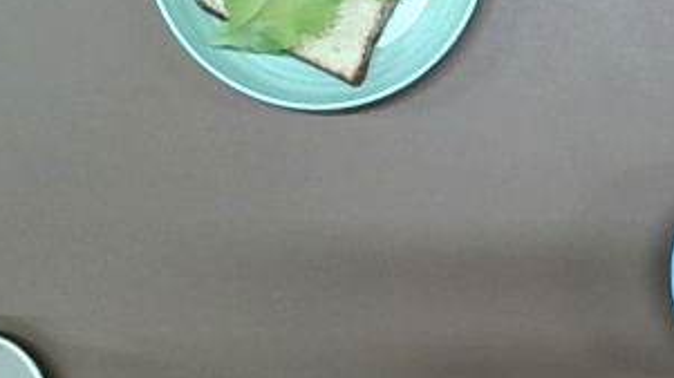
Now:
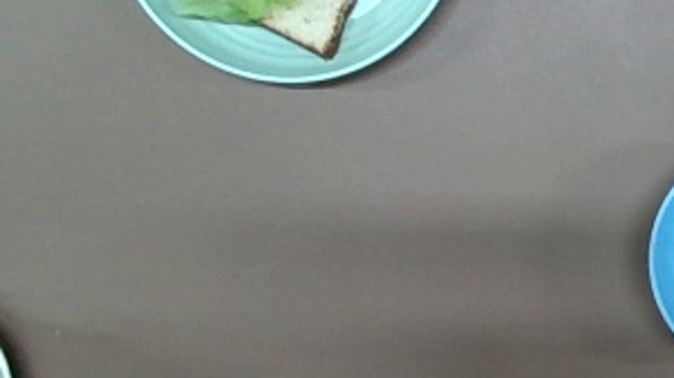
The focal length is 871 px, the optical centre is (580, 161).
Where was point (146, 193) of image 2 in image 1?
[180, 218]
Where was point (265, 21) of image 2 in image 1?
[295, 50]
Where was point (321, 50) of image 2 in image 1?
[349, 77]
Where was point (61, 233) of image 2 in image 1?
[97, 259]
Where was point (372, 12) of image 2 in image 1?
[399, 40]
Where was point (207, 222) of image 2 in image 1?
[239, 246]
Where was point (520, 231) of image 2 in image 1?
[544, 250]
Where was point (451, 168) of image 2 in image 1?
[476, 190]
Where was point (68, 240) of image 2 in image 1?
[104, 265]
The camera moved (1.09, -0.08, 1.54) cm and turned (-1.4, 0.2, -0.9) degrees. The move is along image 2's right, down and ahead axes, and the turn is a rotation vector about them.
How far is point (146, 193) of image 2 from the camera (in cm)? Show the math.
In image 1: (180, 218)
Lens distortion: small
Corrected for the turn = (180, 218) rotated by (1.4, -0.2, 0.9) degrees = (176, 190)
Parallax in x = 176 - 146 = 30 px
Pixels from centre = 176 - 580 = -404 px
Depth = (focal length * move right - pixels from centre * move ahead) / parallax = (871 * 1.09 - (-404) * 1.54) / 30 = (949.39 - (-622.16)) / 30 = 1571.55 / 30 = 52.4 cm
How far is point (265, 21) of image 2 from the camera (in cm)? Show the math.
In image 1: (295, 50)
Lens distortion: small
Corrected for the turn = (295, 50) rotated by (1.4, -0.2, 0.9) degrees = (293, 24)
Parallax in x = 293 - 265 = 28 px
Pixels from centre = 293 - 580 = -287 px
Depth = (focal length * move right - pixels from centre * move ahead) / parallax = (871 * 1.09 - (-287) * 1.54) / 28 = (949.39 - (-441.98)) / 28 = 1391.37 / 28 = 49.7 cm
